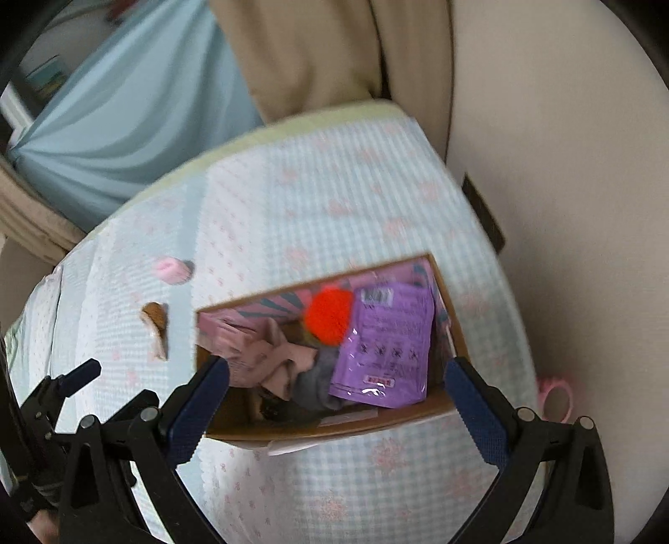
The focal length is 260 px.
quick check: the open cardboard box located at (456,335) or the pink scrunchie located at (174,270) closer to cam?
the open cardboard box
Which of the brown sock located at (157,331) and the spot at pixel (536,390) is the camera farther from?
the brown sock located at (157,331)
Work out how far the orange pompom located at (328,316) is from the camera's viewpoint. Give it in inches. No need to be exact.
12 inches
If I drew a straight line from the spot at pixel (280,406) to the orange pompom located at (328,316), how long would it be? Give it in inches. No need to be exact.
6 inches
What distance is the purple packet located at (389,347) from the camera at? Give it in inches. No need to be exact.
11 inches
